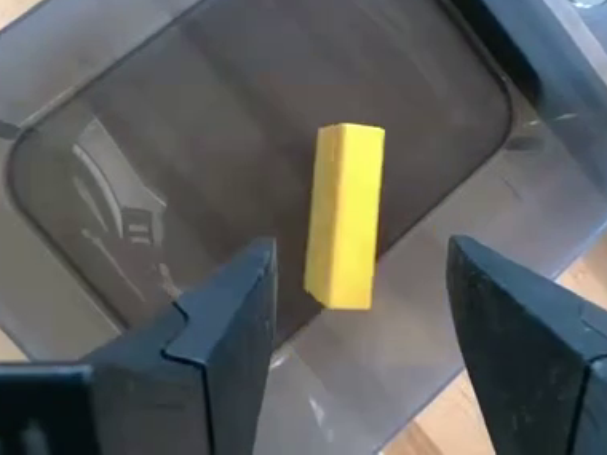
**If the image were mirrored left to right before planning, on which side, right or left, would the dark grey plastic bin at 548,71 appear?
A. right
B. left**
B. left

**After a pan to centre the dark grey plastic bin at 548,71 that stops halfway, on which side of centre does the dark grey plastic bin at 548,71 remain, left or right?
A. left
B. right**
B. right

